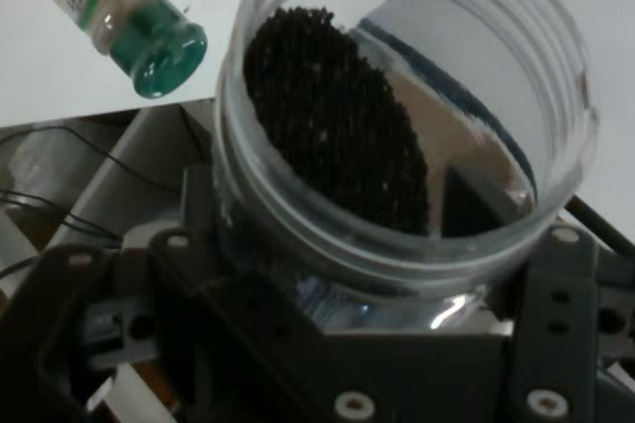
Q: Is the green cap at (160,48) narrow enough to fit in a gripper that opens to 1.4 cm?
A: no
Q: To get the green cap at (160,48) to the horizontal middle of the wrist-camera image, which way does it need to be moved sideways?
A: right
